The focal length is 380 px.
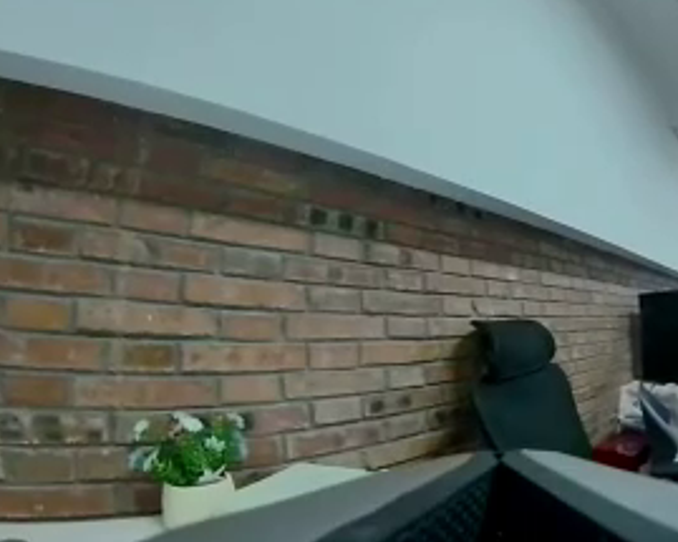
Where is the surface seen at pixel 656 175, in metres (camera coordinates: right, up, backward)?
(1.910, 0.617, -1.750)

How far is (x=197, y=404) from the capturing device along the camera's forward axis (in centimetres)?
69.3

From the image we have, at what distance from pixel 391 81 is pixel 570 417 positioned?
102.8cm

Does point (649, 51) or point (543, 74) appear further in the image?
point (649, 51)

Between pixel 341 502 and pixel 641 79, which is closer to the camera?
pixel 341 502

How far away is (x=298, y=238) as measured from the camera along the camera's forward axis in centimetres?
82.4

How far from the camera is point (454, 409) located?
950mm

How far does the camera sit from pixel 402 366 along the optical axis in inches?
35.27

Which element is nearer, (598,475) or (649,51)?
(598,475)

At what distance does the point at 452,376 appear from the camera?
3.148 feet

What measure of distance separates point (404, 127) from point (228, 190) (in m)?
0.382

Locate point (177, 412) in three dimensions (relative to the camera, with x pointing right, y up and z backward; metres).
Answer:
(-0.289, -0.239, -0.675)

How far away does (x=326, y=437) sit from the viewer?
78.8 cm

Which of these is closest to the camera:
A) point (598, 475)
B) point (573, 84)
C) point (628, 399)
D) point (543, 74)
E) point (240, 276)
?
point (598, 475)

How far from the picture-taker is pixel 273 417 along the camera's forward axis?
2.453 feet

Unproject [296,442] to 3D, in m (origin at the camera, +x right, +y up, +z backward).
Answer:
(-0.098, -0.337, -0.759)

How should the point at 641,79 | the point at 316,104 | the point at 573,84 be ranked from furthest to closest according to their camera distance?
1. the point at 641,79
2. the point at 573,84
3. the point at 316,104

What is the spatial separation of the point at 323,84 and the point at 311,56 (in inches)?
2.37

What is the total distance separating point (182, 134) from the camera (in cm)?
73.4

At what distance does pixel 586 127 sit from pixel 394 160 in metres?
1.053

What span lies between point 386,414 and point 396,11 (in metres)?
0.958

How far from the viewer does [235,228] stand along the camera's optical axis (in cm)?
76.7

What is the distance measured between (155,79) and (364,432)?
0.767 m
